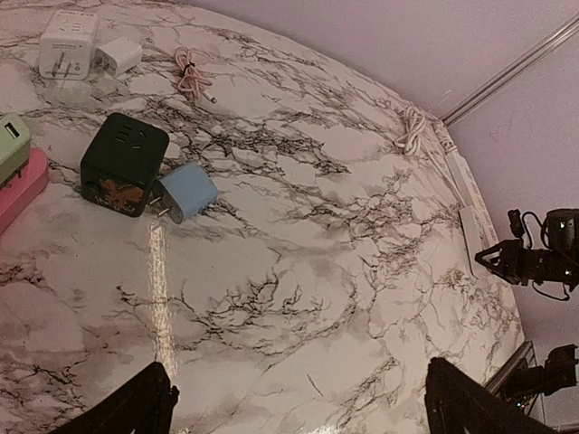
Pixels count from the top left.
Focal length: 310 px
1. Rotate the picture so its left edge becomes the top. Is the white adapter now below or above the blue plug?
above
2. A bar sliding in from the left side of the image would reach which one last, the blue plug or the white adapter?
the blue plug
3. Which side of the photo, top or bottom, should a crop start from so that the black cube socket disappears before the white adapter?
bottom
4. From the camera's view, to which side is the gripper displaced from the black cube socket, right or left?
right
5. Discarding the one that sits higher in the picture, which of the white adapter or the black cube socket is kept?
the black cube socket
